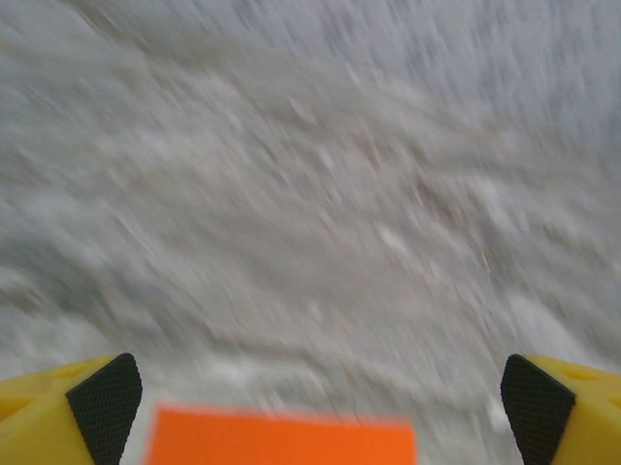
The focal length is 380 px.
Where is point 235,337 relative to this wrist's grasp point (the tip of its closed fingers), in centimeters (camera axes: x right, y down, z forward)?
(-6.2, 4.5, 19.6)

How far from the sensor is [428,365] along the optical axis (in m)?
0.324

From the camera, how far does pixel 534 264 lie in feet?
1.383

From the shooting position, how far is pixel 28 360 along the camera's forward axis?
0.800 feet

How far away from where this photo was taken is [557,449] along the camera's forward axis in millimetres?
73

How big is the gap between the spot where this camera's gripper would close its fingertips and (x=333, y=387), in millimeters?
216

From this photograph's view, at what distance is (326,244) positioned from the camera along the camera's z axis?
0.355 meters

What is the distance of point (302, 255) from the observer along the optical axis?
1.121ft

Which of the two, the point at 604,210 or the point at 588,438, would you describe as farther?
the point at 604,210

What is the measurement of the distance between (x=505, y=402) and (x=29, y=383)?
0.105 meters

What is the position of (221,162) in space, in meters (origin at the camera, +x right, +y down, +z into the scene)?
(-0.090, -0.068, 0.367)

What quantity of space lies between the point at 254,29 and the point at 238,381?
417 mm

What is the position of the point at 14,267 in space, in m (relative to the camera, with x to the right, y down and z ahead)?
(-0.215, 0.025, 0.269)

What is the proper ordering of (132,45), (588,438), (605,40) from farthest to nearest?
(605,40) > (132,45) > (588,438)

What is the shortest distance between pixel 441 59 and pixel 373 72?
0.092m

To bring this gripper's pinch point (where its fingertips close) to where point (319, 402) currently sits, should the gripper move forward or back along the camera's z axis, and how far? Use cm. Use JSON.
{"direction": "forward", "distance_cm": 19.1}

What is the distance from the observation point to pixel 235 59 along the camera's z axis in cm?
44.8

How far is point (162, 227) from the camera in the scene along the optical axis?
12.46 inches

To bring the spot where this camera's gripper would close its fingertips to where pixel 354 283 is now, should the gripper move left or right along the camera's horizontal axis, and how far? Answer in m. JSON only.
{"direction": "right", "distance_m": 0.034}

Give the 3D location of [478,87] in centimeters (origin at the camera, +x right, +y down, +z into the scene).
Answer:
(23.4, -20.8, 54.0)

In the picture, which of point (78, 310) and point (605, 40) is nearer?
point (78, 310)

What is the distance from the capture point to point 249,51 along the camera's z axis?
1.518 feet

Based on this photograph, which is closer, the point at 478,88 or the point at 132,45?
the point at 132,45

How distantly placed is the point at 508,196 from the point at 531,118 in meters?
0.193

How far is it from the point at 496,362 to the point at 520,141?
338 mm

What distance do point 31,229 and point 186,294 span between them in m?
0.126

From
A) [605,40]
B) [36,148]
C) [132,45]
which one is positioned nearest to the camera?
[36,148]
